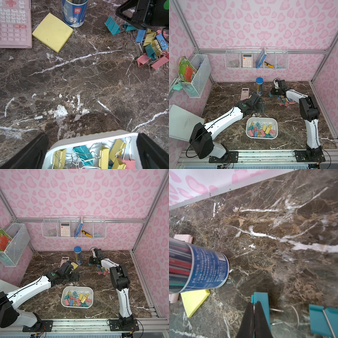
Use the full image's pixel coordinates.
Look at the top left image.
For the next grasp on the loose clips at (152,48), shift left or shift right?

right

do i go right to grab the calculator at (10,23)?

no

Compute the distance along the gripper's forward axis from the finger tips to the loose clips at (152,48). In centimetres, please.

25.5

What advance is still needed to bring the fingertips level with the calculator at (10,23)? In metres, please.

0.202

